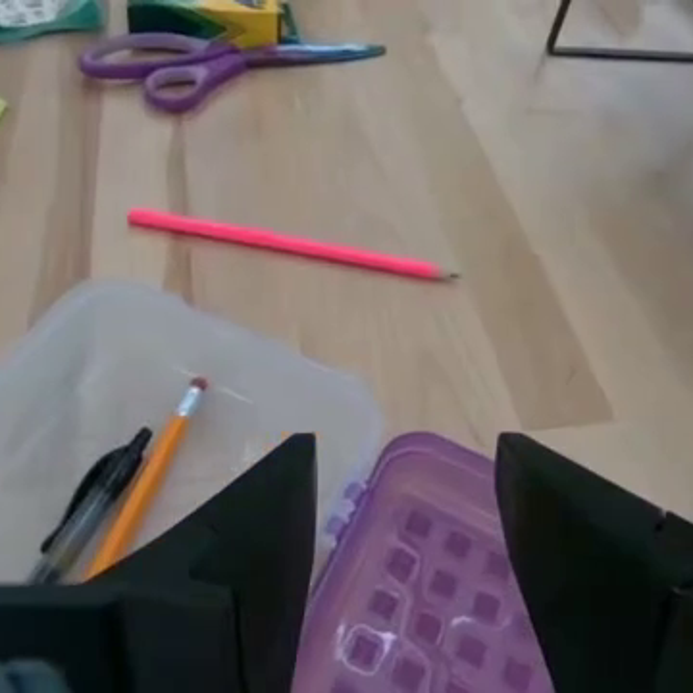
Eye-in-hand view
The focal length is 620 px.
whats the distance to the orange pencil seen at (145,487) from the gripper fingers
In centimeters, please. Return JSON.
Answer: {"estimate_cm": 14.8}
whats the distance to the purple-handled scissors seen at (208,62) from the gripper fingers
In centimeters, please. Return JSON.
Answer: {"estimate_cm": 36.7}
